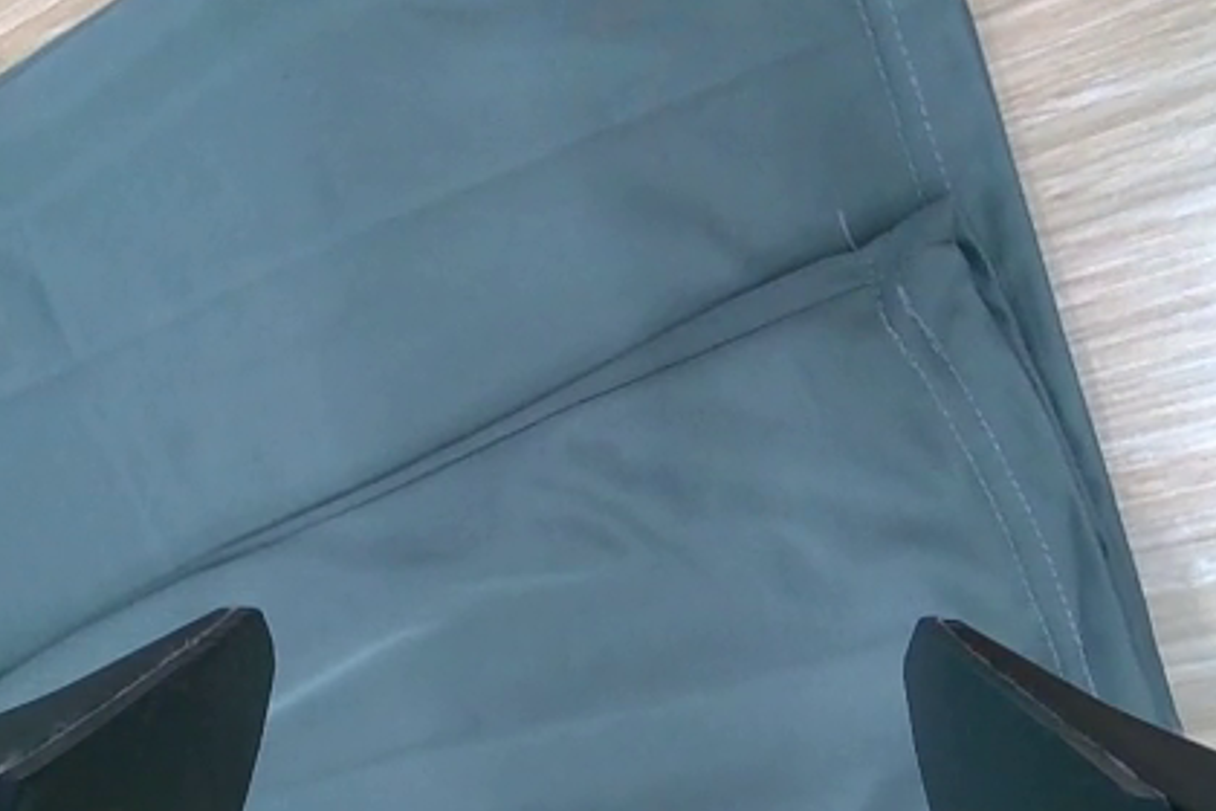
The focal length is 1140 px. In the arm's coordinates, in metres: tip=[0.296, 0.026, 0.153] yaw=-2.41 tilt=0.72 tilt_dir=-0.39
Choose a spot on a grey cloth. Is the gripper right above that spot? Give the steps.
Grey cloth: at (502, 279)
Where the gripper would land: (793, 439)
Error right in the picture ≈ -0.077 m
Error up in the picture ≈ 0.036 m
Picture right, in the arm's axes = (cos(yaw), sin(yaw)) = (cos(-2.41), sin(-2.41)) = (-0.744, -0.668)
Picture up, in the arm's axes = (-sin(yaw), cos(yaw)) = (0.668, -0.744)
Move = error right * picture right + error up * picture up = -0.077 * (-0.744, -0.668) + 0.036 * (0.668, -0.744) = (0.081, 0.025) m
New position = tip + move = (0.296, 0.026) + (0.081, 0.025) = (0.377, 0.051) m
Distance to move = sqrt(0.081^2 + 0.025^2) = 0.085 m
Lined up (within 0.02 m)? 0.085 >= 0.02, so no
